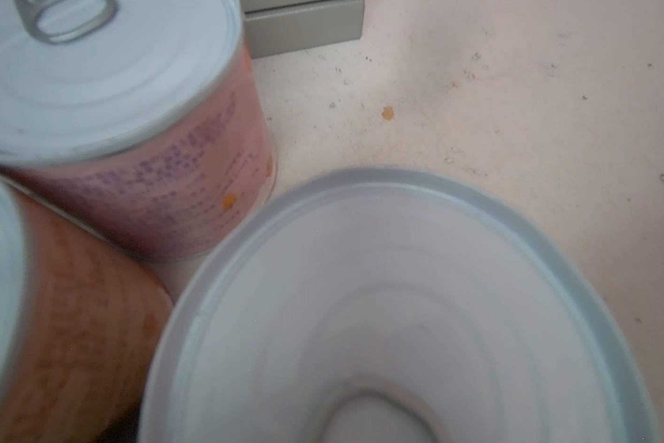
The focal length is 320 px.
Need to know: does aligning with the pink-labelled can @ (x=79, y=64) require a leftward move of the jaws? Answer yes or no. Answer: Yes
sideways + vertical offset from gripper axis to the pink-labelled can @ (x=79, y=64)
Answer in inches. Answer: Left 2.4 inches, up 3.2 inches
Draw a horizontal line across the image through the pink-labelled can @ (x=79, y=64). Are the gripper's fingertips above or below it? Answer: Below
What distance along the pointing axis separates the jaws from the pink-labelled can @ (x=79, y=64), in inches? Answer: Roughly 0.8 inches
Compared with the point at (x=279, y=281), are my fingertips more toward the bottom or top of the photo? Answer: Bottom
